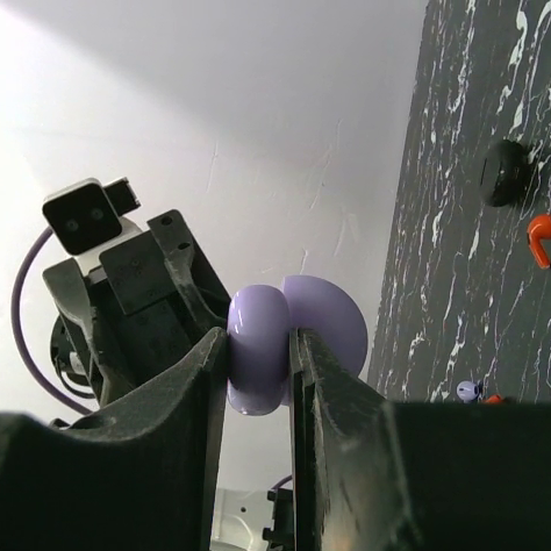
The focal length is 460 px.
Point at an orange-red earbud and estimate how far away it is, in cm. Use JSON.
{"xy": [542, 229], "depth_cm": 27.4}
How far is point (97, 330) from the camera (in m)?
0.224
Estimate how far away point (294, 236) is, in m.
0.814
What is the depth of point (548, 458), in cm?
3.2
